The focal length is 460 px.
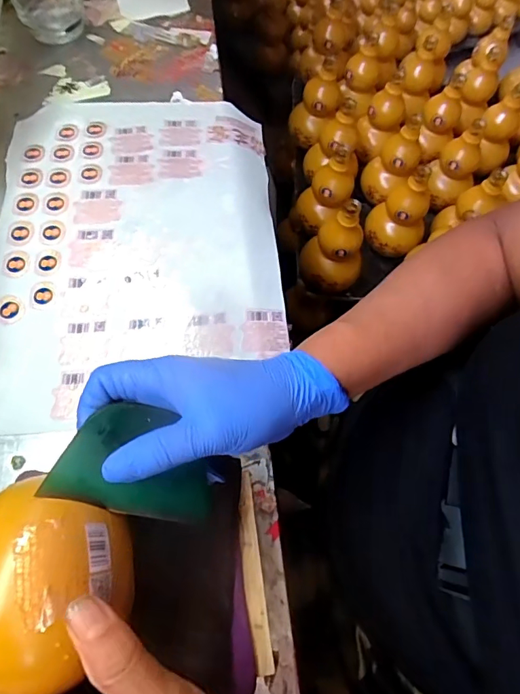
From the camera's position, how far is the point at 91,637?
0.189 m

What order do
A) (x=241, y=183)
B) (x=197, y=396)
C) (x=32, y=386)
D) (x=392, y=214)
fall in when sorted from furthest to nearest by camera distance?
(x=392, y=214), (x=241, y=183), (x=32, y=386), (x=197, y=396)

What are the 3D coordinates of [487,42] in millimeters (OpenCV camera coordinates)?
(465, -622, 935)

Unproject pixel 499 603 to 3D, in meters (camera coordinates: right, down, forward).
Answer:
(0.124, 0.132, 0.236)

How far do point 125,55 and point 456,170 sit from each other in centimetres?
57.2

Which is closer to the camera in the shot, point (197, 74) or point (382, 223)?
point (197, 74)

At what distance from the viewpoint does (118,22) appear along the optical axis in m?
0.610

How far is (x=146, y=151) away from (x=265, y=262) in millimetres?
187

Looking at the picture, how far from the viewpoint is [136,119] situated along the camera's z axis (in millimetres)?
517

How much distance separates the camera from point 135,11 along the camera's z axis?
64.1cm

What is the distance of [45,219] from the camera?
1.483 feet

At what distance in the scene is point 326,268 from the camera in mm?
731

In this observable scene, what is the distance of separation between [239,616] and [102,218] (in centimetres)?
37.0

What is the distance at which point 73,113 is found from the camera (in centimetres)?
51.6

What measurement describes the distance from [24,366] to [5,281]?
88mm

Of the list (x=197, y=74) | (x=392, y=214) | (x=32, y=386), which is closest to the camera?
(x=32, y=386)

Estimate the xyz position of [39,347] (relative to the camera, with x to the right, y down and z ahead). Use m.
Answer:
(-0.197, 0.000, 0.409)

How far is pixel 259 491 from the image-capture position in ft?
1.152

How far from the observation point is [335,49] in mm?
942

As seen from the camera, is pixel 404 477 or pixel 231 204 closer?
pixel 404 477

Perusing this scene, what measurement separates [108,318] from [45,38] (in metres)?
0.418

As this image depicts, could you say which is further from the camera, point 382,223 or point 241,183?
point 382,223

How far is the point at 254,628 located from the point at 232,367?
162mm
